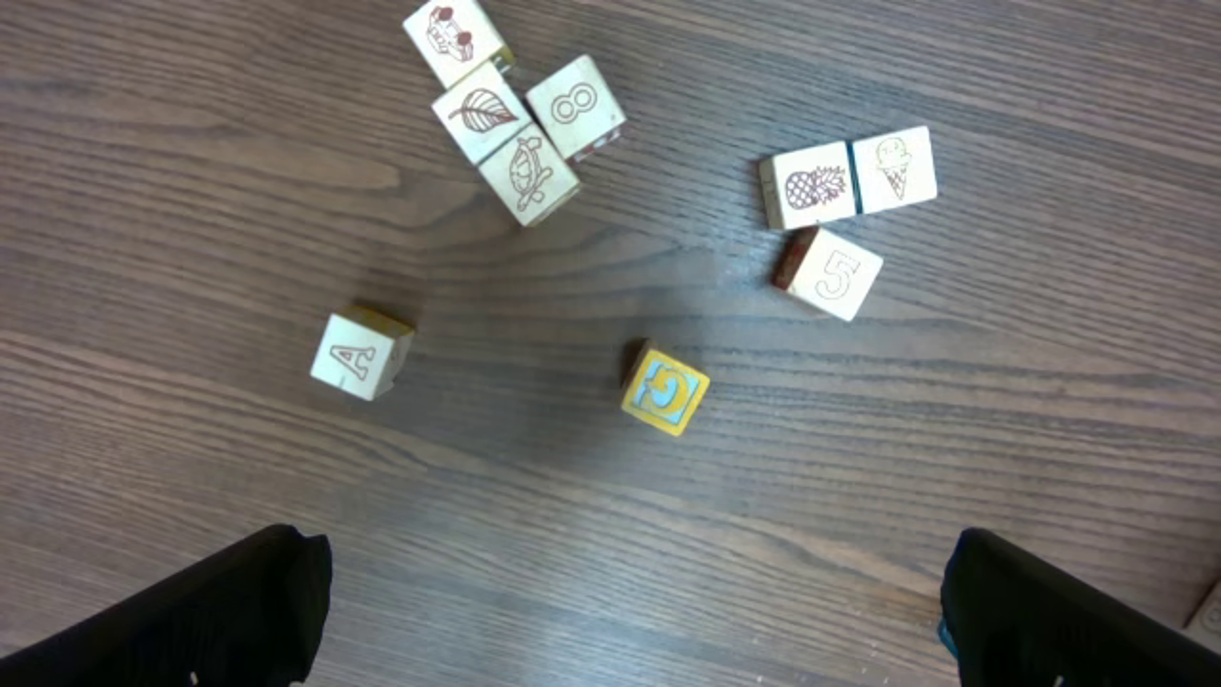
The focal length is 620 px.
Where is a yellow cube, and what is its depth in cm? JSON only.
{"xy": [668, 384], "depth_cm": 26.5}
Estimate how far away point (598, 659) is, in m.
0.323
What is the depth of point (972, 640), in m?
0.086
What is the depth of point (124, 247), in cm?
29.1
